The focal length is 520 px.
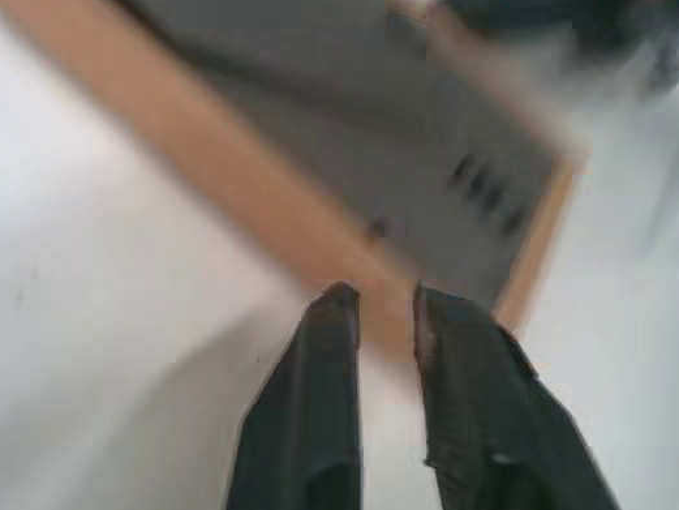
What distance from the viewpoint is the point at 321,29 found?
15.5 cm

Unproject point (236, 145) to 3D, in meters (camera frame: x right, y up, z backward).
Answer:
(-0.024, 0.025, -0.120)

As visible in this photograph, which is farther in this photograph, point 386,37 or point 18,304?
point 386,37

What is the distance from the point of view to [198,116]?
0.393ft

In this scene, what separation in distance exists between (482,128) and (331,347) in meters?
0.128

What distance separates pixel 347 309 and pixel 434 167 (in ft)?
0.263

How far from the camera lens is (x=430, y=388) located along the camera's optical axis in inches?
3.14

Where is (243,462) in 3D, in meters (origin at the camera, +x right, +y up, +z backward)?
(-0.012, -0.025, -0.061)

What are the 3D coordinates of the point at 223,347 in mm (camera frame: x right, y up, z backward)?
(-27, -22, -120)

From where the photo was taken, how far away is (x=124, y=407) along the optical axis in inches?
4.14

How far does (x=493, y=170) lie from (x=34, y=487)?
0.149 meters

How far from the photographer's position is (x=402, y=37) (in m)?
0.178

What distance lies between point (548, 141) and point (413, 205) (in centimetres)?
8.6

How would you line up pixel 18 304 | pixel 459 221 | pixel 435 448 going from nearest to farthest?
pixel 435 448, pixel 18 304, pixel 459 221

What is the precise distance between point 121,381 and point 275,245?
0.158ft

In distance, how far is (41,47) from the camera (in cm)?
13.2

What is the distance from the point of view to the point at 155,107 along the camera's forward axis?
0.411 ft

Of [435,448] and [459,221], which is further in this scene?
[459,221]

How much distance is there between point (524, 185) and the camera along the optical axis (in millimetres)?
174

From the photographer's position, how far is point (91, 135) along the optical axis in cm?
13.0

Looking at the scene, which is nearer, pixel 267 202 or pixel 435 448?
pixel 435 448

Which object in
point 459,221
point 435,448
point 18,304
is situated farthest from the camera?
point 459,221

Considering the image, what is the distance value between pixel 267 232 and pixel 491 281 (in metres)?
0.063
